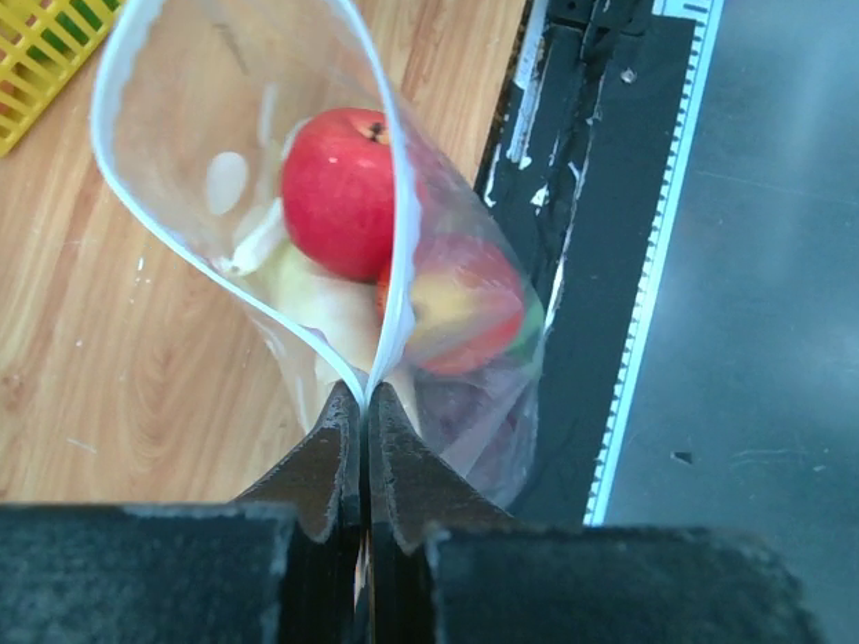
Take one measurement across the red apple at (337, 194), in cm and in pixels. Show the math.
Physical size ≈ 6.5 cm
Edge pixels: (337, 109), (337, 273)
Size in pixels = 273 − 109 = 164 px
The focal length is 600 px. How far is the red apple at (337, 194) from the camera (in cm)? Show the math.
Distance from the camera = focal length × physical size / size in pixels = 600 × 6.5 / 164 = 23.8 cm
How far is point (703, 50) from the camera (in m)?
0.42
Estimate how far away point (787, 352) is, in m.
0.39
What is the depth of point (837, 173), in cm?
40.2
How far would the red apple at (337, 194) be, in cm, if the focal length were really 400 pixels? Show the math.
Distance from the camera = focal length × physical size / size in pixels = 400 × 6.5 / 164 = 15.9 cm
